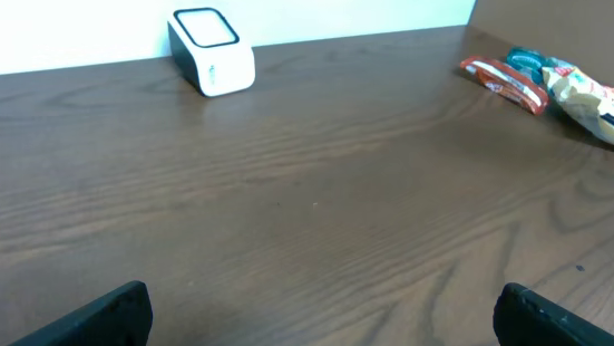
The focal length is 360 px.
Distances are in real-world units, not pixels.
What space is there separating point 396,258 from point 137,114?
0.360m

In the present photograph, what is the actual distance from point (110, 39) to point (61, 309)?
0.429 m

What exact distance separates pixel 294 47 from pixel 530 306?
689mm

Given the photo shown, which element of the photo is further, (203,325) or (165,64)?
(165,64)

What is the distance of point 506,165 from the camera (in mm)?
481

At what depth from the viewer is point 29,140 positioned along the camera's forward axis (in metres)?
0.405

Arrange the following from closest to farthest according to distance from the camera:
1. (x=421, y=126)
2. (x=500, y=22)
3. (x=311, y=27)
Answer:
(x=421, y=126)
(x=311, y=27)
(x=500, y=22)

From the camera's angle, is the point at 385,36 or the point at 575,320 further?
the point at 385,36

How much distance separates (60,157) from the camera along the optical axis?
38.8 cm

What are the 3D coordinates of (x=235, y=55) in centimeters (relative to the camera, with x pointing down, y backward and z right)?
(-16.3, -50.7, -9.9)

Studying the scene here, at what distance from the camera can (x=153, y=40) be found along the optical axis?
0.582 metres

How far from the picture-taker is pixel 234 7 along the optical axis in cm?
62.0

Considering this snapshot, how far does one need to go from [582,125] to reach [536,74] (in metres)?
0.136

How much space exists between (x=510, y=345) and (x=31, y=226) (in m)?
0.369

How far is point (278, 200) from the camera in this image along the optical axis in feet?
1.243

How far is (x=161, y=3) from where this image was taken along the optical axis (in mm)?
557

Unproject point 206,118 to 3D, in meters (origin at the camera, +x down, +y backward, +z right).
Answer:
(-0.071, -0.479, -0.131)

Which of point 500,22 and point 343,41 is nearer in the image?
point 343,41

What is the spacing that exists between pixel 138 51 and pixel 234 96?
187mm

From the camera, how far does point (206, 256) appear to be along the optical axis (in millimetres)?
315

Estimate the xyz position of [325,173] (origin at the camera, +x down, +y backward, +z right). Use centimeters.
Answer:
(0.1, -42.1, 2.2)

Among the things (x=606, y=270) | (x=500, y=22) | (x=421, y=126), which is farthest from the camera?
(x=500, y=22)

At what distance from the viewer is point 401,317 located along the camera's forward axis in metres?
0.291
